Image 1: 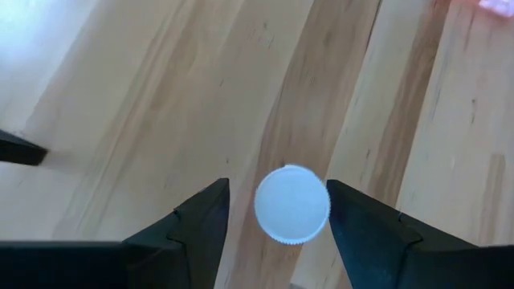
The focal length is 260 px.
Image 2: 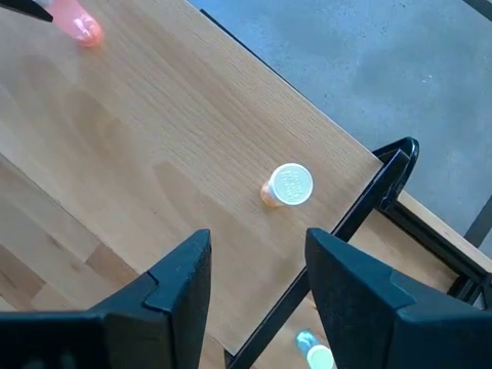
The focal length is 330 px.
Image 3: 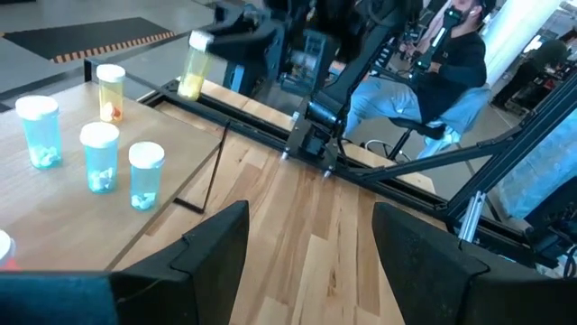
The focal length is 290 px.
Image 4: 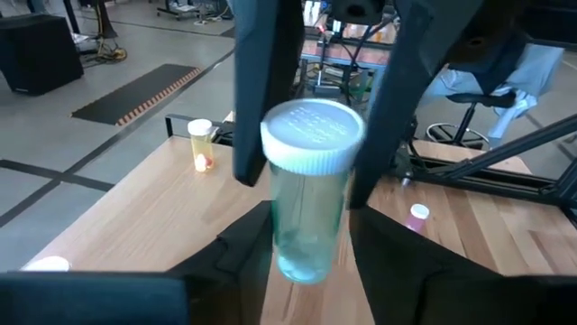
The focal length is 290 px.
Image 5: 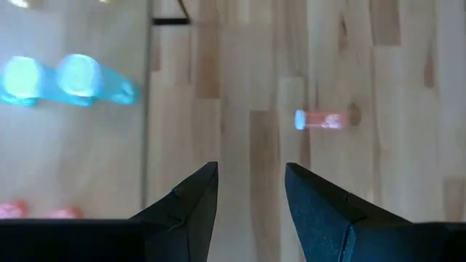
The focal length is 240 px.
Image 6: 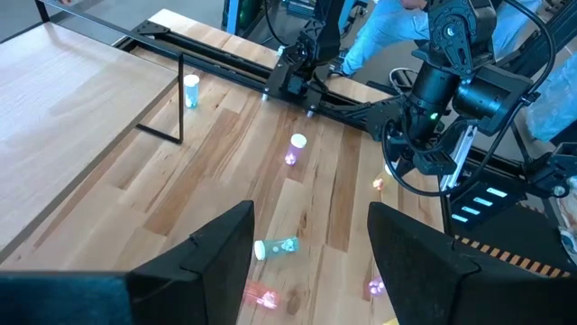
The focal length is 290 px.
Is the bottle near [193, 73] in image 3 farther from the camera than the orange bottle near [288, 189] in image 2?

Yes

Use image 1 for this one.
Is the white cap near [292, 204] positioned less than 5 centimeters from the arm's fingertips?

Yes

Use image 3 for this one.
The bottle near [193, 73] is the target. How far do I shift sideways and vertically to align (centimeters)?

11.0 centimeters to the left; 4.2 centimeters up

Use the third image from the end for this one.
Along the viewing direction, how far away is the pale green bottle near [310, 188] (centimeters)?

8.3 centimeters

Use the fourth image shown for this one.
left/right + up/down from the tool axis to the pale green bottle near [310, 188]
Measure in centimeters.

0.4 centimeters to the left; 2.0 centimeters up

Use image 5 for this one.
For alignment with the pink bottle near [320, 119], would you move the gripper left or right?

Right

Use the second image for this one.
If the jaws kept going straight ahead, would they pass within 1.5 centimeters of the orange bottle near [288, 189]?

No

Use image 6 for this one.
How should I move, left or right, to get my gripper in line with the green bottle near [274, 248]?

Left

